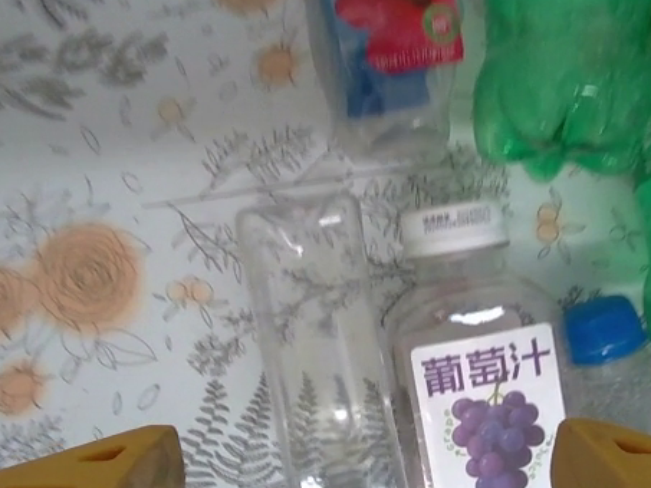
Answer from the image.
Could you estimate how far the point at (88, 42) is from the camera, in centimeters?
24.1 centimeters
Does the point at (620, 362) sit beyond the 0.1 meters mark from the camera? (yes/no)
yes
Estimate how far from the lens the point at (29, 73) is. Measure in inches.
9.5 inches
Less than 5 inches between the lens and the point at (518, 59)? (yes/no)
no
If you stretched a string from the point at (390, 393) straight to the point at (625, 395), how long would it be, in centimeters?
9.4 centimeters
